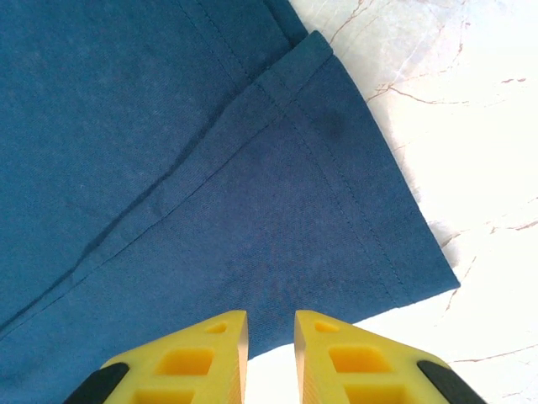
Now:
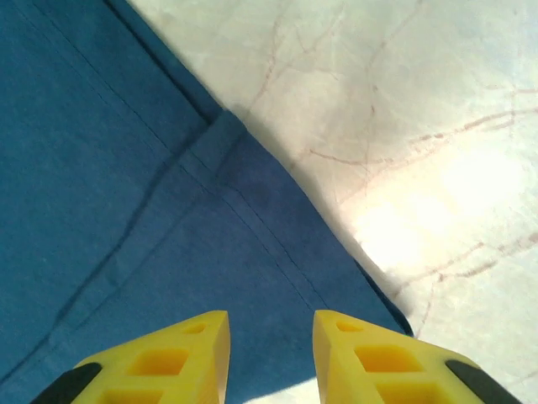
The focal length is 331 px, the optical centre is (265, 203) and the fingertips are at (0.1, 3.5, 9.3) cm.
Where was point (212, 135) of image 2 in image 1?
[299, 53]
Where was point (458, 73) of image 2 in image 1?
out of view
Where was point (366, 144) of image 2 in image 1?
[446, 83]
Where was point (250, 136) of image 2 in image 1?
[336, 59]
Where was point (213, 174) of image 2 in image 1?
[291, 96]
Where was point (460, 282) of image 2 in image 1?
[510, 235]
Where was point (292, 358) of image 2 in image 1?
[337, 301]
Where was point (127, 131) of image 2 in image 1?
[202, 47]
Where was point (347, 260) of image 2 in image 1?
[409, 200]
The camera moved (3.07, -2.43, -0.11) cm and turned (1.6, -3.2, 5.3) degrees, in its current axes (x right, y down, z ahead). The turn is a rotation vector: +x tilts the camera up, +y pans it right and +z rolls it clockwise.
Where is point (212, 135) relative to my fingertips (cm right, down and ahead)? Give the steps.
Same point in image 1: (299, 53)
Lens distortion: small
Without the rotation = (299, 53) rotated by (-1.6, 3.2, -5.3) degrees = (304, 60)
Shift in x = 304 − 212 = 92 px
Pixels from centre = 304 − 265 = 39 px
Depth = (focal length × move right − pixels from centre × move ahead) ÷ shift = (331 × 3.07 − 39 × (-0.11)) ÷ 92 = (1016.17 − (-4.29)) ÷ 92 = 1020.46 ÷ 92 = 11.1 cm
Right of the camera = (x − centre x) × depth ÷ focal length = (212 − 265) × 11.1 ÷ 331 = -1.8 cm
Down from the camera = (y − centre y) × depth ÷ focal length = (135 − 203) × 11.1 ÷ 331 = -2.3 cm
From the fingertips = (right, down, depth) − fingertips = (-1.8, -2.3, 11.1) − (0.1, 3.5, 9.3) = (-1.9, -5.8, 1.8) cm
Between the fingers? no
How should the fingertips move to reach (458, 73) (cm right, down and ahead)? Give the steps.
Same point in image 1: out of view, so can't triangulate
Estimated depth ≈ 9.8 cm
Right of the camera = (x − centre x) × depth ÷ focal length = (458 − 265) × 9.8 ÷ 331 = 5.7 cm
Down from the camera = (y − centre y) × depth ÷ focal length = (73 − 203) × 9.8 ÷ 331 = -3.8 cm
From the fingertips = (right, down, depth) − fingertips = (5.7, -3.8, 9.8) − (0.1, 3.5, 9.3) = (5.6, -7.3, 0.5) cm
Between the fingers? no
